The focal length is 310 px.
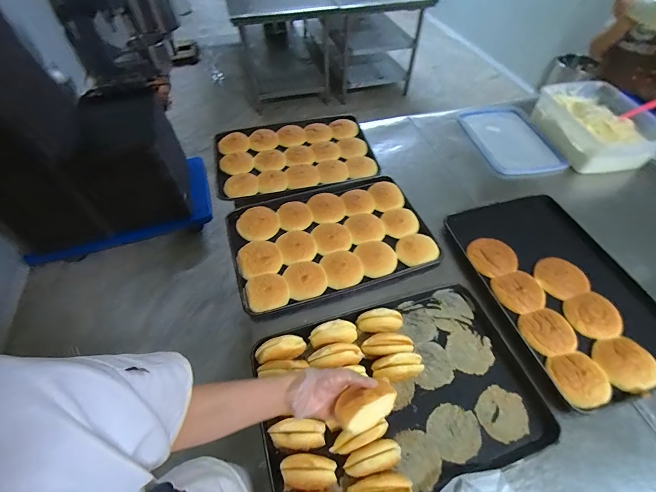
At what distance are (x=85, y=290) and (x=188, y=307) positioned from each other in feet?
1.87

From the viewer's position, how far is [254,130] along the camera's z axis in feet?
4.02

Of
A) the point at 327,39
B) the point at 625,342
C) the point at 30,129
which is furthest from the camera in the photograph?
the point at 327,39

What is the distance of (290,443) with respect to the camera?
0.61 m

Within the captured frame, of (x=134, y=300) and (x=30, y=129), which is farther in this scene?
(x=134, y=300)

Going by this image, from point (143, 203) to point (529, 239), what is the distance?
172.4 centimetres

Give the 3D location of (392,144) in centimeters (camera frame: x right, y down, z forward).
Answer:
(25.2, -39.9, 122.1)

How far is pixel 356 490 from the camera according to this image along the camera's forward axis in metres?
0.58

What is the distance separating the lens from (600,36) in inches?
49.01

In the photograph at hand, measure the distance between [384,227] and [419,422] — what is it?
526 mm

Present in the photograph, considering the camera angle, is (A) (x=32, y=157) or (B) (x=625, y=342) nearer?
(B) (x=625, y=342)

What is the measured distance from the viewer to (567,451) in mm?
623

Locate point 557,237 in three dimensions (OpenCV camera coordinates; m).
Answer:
(0.673, -0.024, 0.912)

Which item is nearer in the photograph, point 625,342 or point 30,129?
point 625,342

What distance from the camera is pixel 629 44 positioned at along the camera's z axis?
3.898 ft

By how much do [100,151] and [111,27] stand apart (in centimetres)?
104.9

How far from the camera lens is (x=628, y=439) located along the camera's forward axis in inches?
24.85

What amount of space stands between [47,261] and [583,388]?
215.2cm

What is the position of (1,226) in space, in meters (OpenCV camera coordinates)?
(-1.473, -0.089, 1.401)

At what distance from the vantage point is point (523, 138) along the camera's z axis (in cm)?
121.9

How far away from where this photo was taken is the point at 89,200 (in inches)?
60.84

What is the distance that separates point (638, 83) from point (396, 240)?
1190 mm

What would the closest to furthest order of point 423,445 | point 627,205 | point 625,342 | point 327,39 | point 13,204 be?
point 423,445 → point 625,342 → point 627,205 → point 13,204 → point 327,39
